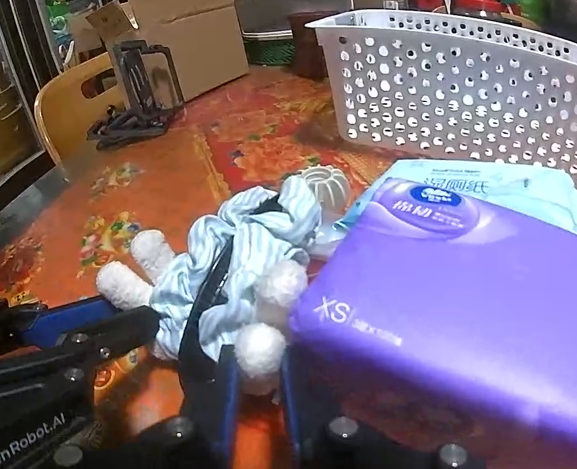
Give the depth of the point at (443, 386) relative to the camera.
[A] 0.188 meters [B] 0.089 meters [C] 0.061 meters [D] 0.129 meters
B
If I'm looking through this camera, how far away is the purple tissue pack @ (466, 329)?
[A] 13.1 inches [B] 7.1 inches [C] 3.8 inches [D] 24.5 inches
C
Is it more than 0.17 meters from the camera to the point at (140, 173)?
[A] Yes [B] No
A
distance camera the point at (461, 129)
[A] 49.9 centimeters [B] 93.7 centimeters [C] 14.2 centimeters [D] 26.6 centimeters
D
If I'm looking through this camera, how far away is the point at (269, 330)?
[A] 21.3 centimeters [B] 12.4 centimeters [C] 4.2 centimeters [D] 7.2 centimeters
B
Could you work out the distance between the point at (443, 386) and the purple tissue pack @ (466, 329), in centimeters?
2.0 centimeters
